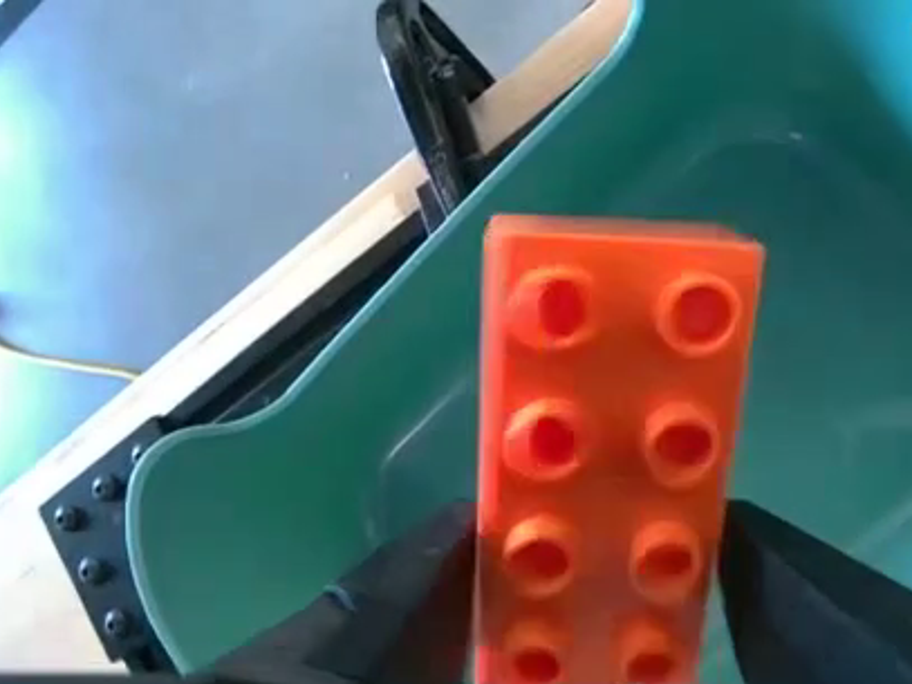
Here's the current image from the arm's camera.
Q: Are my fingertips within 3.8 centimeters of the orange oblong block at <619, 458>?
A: yes
